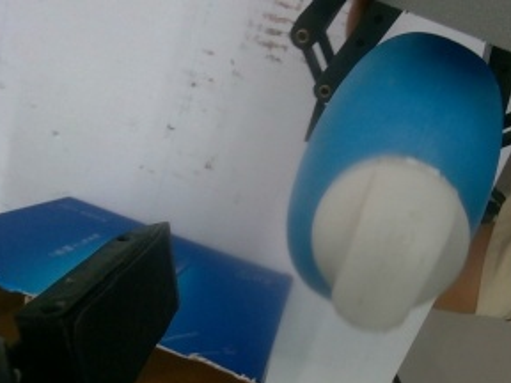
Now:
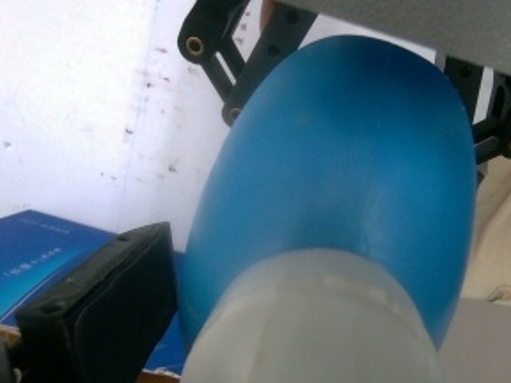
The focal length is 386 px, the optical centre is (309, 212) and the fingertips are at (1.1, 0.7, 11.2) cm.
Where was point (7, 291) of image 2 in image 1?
[53, 269]
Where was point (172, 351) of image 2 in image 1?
[205, 338]
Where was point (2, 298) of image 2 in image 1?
[48, 276]
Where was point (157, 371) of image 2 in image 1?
[190, 356]
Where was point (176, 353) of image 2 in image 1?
[209, 339]
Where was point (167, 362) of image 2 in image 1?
[200, 349]
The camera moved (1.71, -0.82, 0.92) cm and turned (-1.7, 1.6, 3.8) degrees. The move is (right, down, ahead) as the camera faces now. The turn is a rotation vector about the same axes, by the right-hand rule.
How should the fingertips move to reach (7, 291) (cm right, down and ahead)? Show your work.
Match in image 1: (53, 269)
Lens distortion: small
With the camera's turn undone = (53, 269) rotated by (1.7, -1.6, -3.8) degrees = (42, 276)
Disparity in x = 42 - 7 = 35 px
Pixels from centre = 42 - 309 = -267 px
Depth = (focal length * move right - pixels from centre * move ahead) / disparity = (386 * 1.71 - (-267) * 0.92) / 35 = (660.06 - (-245.64)) / 35 = 905.7 / 35 = 25.9 cm
Right of the camera: about -20.5 cm
Down from the camera: about 5.4 cm
Offset = (right, down, depth) - fingertips = (-20.5, 5.4, 25.9) - (1.1, 0.7, 11.2) = (-21.6, 4.7, 14.7) cm
Would closing now pinch that exact spot? no
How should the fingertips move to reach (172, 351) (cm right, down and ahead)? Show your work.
Match in image 1: (205, 338)
Lens distortion: small
With the camera's turn undone = (205, 338) rotated by (1.7, -1.6, -3.8) degrees = (203, 333)
Disparity in x = 203 - 172 = 31 px
Pixels from centre = 203 - 309 = -106 px
Depth = (focal length * move right - pixels from centre * move ahead) / disparity = (386 * 1.71 - (-106) * 0.92) / 31 = (660.06 - (-97.52)) / 31 = 757.58 / 31 = 24.4 cm
Right of the camera = (x - centre x) * depth / focal length = (172 - 309) * 24.4 / 386 = -8.7 cm
Down from the camera = (y - centre y) * depth / focal length = (351 - 212) * 24.4 / 386 = 8.8 cm
Offset = (right, down, depth) - fingertips = (-8.7, 8.8, 24.4) - (1.1, 0.7, 11.2) = (-9.8, 8.1, 13.2) cm
Would closing now pinch that exact spot? no
